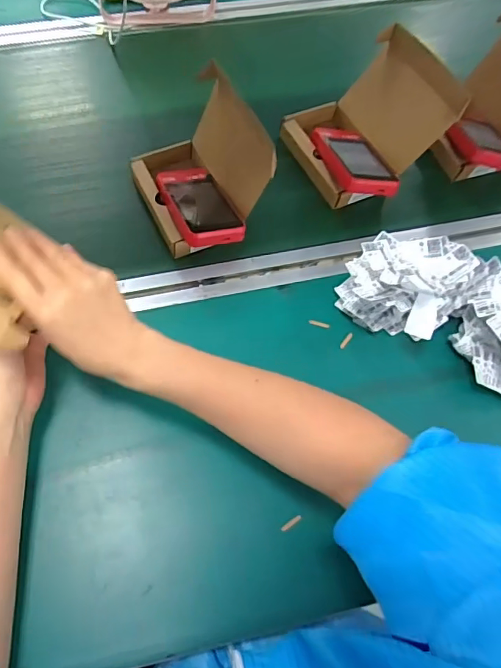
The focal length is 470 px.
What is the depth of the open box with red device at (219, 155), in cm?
49.5
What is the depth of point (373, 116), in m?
0.49
